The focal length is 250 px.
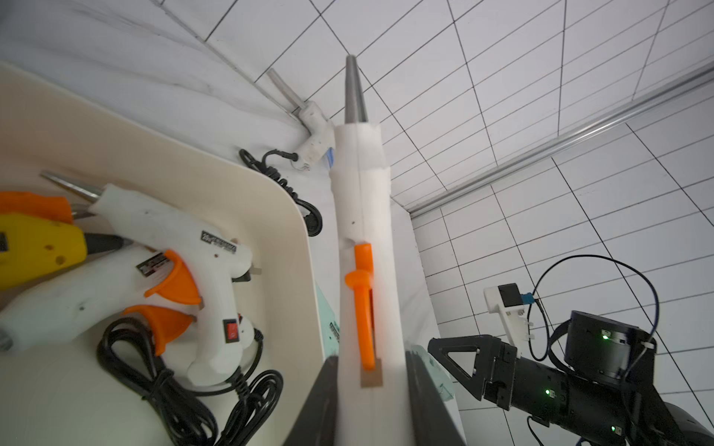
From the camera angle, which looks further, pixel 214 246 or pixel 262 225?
pixel 262 225

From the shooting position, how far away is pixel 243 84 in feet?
1.18

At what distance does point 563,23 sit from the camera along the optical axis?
16.47 inches

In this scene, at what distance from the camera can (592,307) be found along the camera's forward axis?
555 mm

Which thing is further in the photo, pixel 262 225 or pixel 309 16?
pixel 309 16

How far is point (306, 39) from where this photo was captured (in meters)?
0.36

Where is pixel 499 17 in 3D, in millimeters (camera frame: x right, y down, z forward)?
(203, -301, 388)

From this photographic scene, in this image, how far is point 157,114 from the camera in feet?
0.79

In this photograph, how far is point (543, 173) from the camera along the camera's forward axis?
0.69 metres

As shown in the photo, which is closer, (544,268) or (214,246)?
(214,246)

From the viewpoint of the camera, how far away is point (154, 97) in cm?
24.4

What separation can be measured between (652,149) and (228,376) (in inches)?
35.43

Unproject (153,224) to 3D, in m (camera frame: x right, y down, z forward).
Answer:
(-0.141, 0.000, 0.164)

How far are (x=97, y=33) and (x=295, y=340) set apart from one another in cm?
31.1

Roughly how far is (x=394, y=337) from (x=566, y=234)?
0.73m

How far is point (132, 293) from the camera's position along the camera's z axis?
0.497ft

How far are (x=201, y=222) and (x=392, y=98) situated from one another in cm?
40.6

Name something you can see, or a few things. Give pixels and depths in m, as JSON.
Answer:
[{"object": "boxed gun", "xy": [166, 247], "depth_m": 0.169}]
